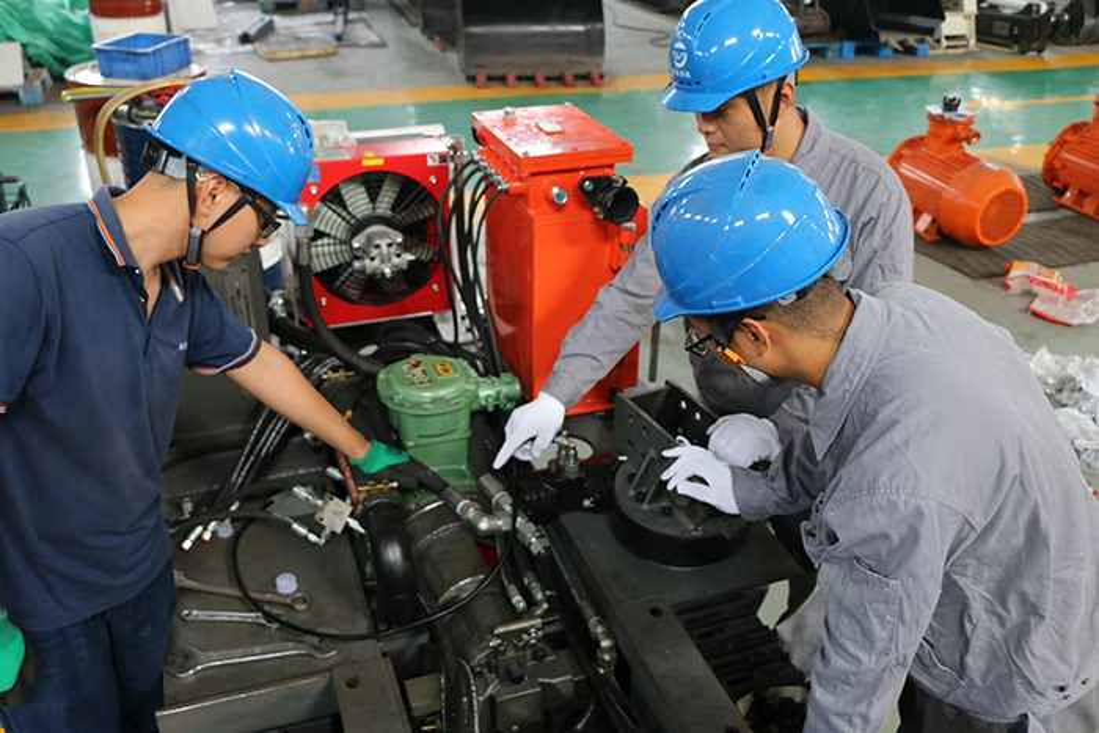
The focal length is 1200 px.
Q: Judging by the image, how wide do you think the green motor housing at (441, 410) is, in m?
A: 0.25 m
Q: Determine the physical width of the orange machine casing at (551, 239). Use m.
A: 0.33 m
Q: Am I right that the blue hard hat at (741, 236) is wider than 0.1 m? True or false?
A: true
Q: Can you estimate how far the hydraulic hose at (391, 557) is from the green motor housing at (441, 410), in m?
A: 0.38 m
Q: Planning a pinch grasp on the hydraulic hose at (391, 557): how wide is it, in m?
A: 0.06 m
Q: Which sits further from the lens, the blue plastic crate at (143, 55) or the blue hard hat at (741, 236)?
A: the blue plastic crate
